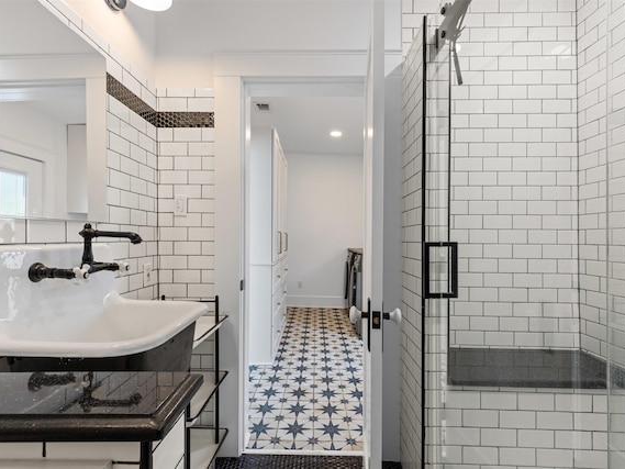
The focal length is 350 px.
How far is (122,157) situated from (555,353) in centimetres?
219

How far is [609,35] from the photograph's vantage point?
1359mm

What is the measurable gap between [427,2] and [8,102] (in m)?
1.88

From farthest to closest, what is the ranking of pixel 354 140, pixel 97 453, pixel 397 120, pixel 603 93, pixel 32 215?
1. pixel 354 140
2. pixel 397 120
3. pixel 603 93
4. pixel 32 215
5. pixel 97 453

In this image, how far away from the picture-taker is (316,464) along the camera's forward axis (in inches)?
74.1

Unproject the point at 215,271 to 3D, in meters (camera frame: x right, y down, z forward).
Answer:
(-0.54, 0.21, 1.93)

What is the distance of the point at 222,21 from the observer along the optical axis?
1.93m

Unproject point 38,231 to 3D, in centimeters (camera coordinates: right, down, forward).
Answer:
(-89, -1, 114)

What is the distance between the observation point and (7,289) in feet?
3.22

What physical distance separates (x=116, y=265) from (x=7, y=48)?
2.40 feet

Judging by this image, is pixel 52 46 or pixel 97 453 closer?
pixel 97 453

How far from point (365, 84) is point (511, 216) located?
978 mm

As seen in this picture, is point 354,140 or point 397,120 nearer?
point 397,120

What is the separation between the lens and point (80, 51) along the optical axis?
1342mm

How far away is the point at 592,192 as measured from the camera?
4.84 feet

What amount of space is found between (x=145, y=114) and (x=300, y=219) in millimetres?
4009

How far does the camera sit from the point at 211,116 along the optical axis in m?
1.95

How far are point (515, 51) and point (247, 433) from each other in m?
2.49

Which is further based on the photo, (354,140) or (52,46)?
(354,140)

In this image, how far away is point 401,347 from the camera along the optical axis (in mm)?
1857

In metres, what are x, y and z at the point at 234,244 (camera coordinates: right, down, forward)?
(-0.43, 0.05, 1.92)

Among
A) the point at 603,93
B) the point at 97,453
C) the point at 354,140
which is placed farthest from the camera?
the point at 354,140

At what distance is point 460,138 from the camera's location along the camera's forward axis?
152cm
